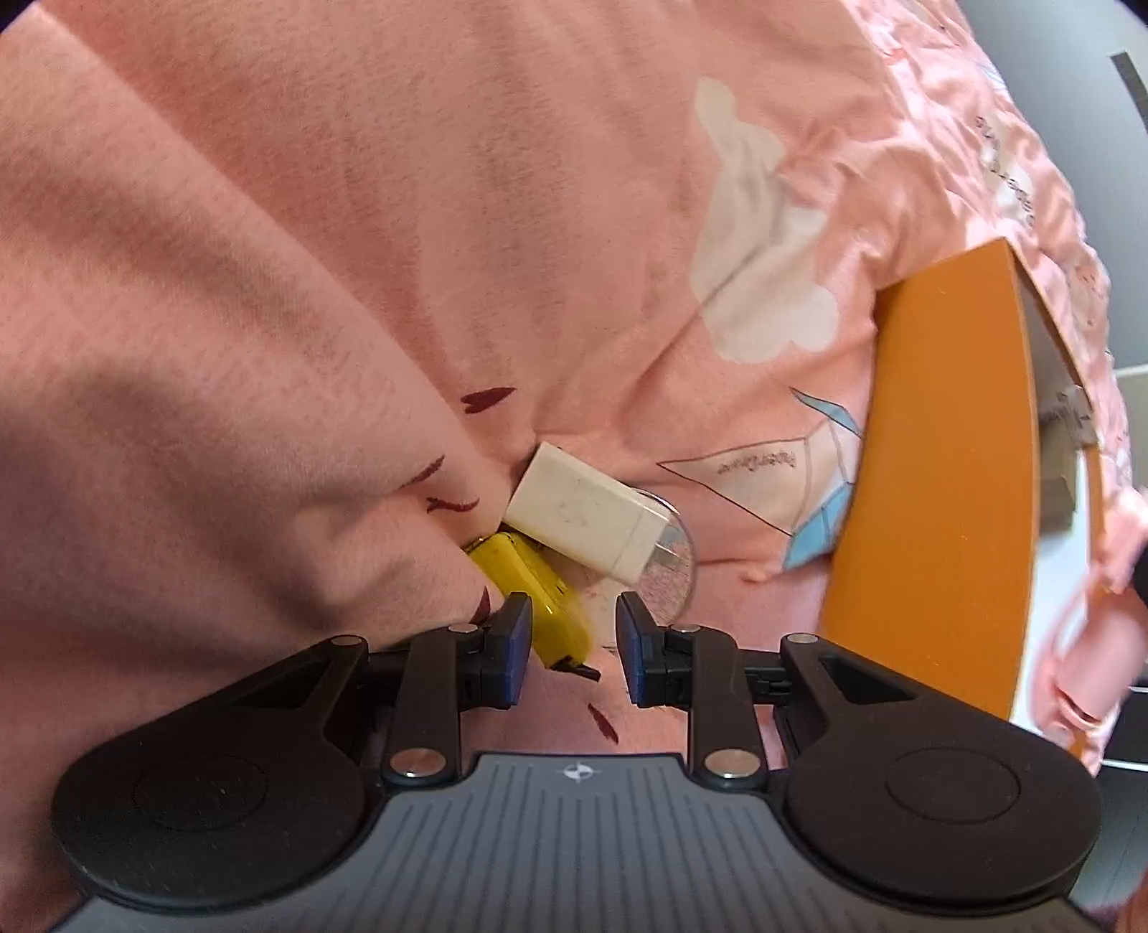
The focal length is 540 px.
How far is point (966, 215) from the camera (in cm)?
33.3
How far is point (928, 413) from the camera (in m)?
0.24
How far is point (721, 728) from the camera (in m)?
0.07
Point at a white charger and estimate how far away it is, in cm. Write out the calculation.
Pixel: (583, 513)
Opposite edges: (522, 480), (654, 551)
Size in the image = √((654 − 522)² + (551 − 480)²) = 150 px
Physical size ≈ 5.6 cm
Distance from the camera = focal length × physical size ÷ size in the image = 540 × 5.6 ÷ 150 = 20.2 cm
